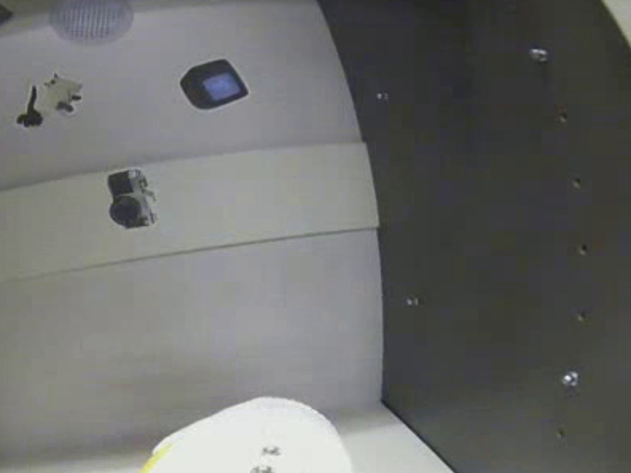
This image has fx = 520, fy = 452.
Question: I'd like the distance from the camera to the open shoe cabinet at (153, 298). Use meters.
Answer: 0.384 meters

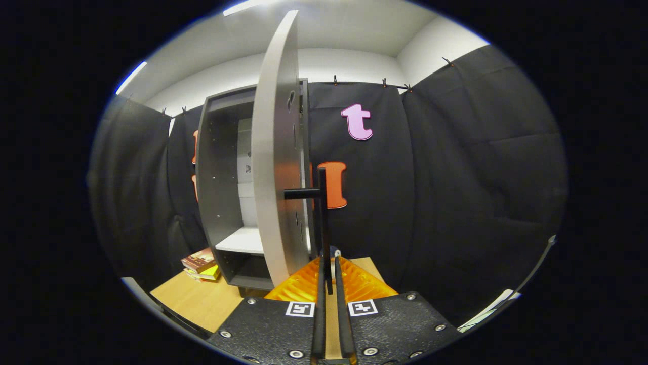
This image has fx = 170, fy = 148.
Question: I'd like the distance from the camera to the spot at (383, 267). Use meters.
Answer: 1.058 meters

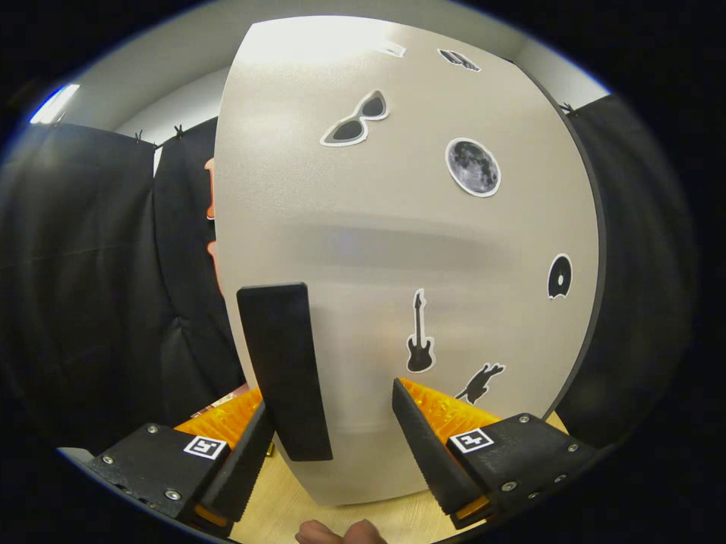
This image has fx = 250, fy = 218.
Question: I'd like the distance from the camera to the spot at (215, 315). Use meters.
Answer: 0.882 meters

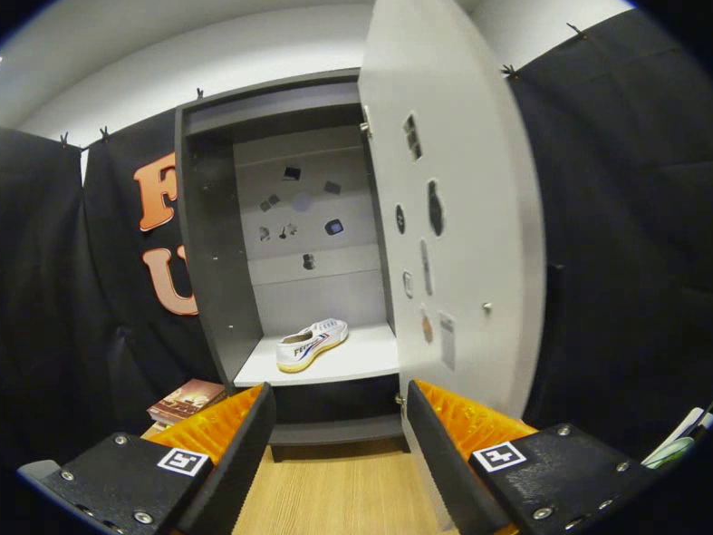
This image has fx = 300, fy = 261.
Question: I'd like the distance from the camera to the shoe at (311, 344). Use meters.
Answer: 0.605 meters

